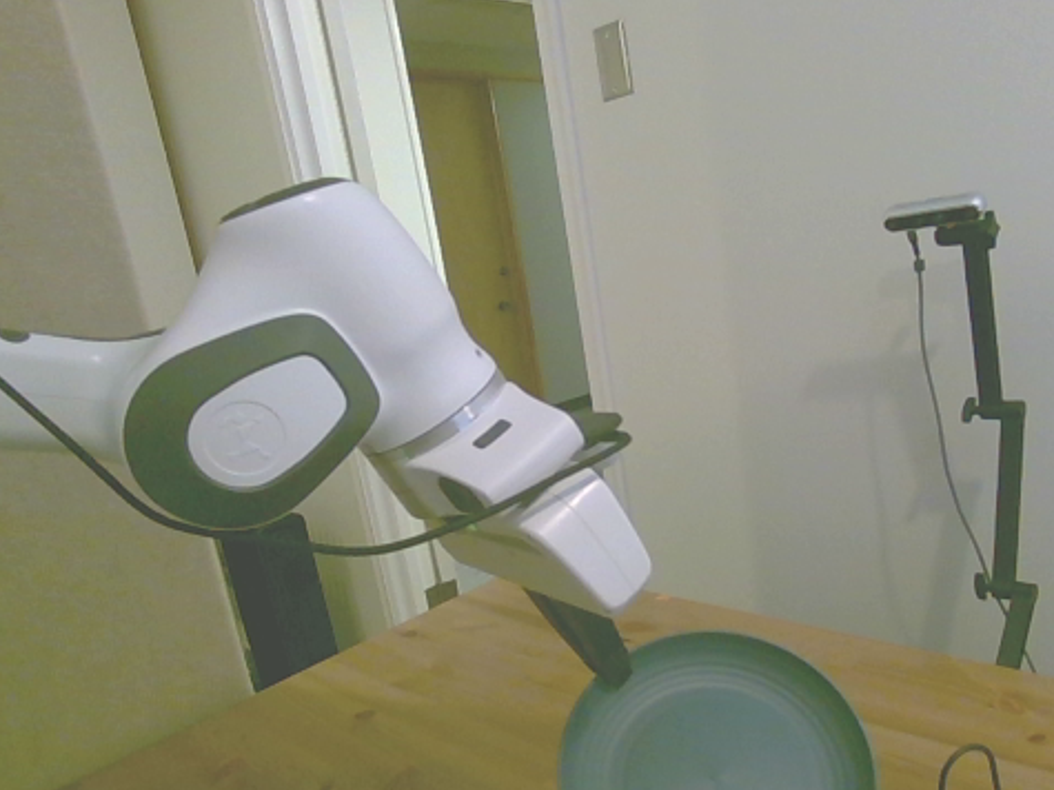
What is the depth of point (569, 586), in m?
0.463
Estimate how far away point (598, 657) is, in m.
0.547
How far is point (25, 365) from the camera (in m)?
0.431
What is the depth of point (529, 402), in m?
0.464
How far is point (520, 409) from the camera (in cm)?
45.6
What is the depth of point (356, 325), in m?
0.412
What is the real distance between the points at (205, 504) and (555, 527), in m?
0.157
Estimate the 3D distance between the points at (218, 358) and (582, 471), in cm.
17.4
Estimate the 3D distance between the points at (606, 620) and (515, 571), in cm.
7.1
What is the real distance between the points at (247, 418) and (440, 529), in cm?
20.7
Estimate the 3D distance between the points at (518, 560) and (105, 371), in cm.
23.8
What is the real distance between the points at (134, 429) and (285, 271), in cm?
9.4
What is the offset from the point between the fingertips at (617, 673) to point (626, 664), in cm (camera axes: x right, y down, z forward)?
0.6, -0.7, -0.7
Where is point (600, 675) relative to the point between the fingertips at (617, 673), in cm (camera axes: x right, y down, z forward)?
-1.1, -0.1, -1.0
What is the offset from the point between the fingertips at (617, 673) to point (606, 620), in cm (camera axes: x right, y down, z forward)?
-0.6, -4.1, -2.9
